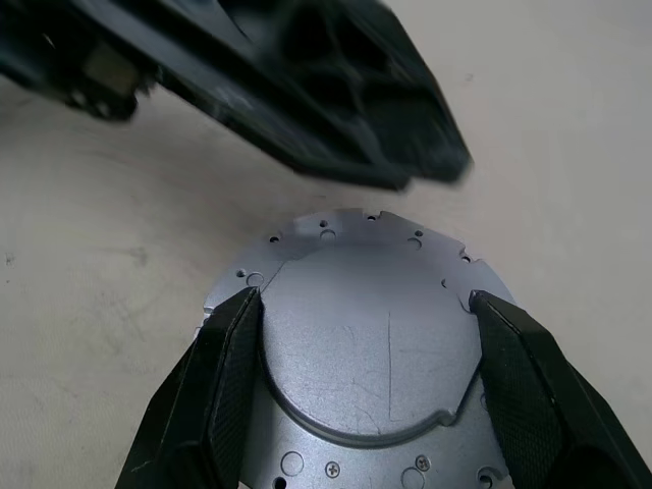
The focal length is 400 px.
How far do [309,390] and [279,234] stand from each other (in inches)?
1.87

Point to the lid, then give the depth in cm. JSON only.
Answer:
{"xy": [372, 358], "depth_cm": 9.1}

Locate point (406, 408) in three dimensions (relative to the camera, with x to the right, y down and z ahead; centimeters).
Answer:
(1.8, 3.5, 8.5)

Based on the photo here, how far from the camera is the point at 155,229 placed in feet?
0.507

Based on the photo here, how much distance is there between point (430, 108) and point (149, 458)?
0.257 feet

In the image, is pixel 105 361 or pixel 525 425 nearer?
pixel 525 425

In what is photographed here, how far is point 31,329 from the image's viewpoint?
12.9 cm

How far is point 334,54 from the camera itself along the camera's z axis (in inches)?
2.80

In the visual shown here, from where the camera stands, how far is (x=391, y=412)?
0.276 ft

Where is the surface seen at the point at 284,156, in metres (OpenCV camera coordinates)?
(-0.007, -0.017, 0.080)

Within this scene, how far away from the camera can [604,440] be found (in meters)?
0.061

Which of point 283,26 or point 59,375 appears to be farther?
point 59,375

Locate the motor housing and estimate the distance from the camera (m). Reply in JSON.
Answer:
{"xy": [368, 336], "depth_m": 0.094}

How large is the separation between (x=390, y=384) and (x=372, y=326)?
1.4cm

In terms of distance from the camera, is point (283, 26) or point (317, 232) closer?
point (283, 26)

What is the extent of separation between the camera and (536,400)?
0.070m

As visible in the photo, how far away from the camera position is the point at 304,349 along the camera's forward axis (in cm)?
9.3

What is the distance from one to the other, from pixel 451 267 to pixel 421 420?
0.043m

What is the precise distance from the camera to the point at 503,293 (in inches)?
4.23
